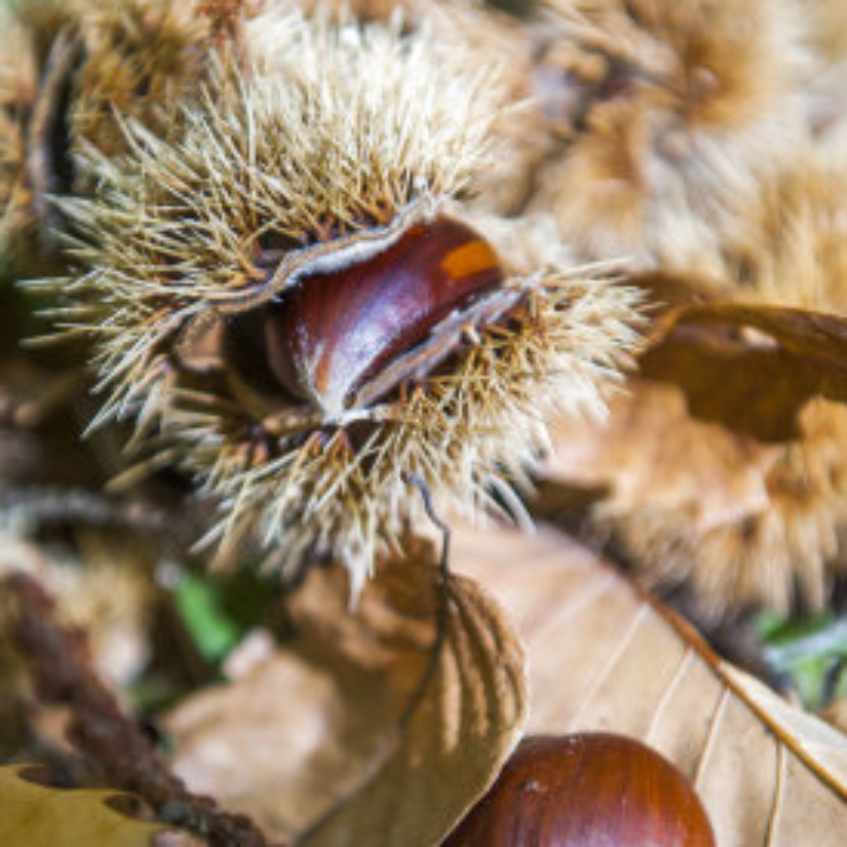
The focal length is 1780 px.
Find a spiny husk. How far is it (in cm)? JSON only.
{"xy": [303, 204], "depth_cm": 19.3}
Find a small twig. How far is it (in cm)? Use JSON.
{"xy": [137, 749], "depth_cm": 21.2}
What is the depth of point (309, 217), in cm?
19.5
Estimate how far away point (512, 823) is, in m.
0.19
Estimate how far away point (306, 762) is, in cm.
21.9
